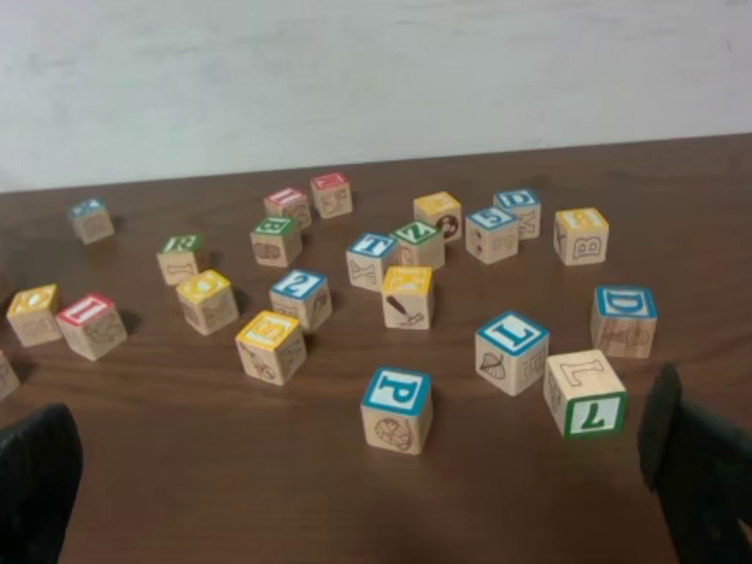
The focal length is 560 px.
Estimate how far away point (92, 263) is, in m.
0.503
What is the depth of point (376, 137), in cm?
61.2
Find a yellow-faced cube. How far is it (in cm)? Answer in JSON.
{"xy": [268, 340], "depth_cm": 33.5}
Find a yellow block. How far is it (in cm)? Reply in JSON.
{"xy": [207, 282], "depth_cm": 39.6}
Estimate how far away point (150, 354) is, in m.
0.385
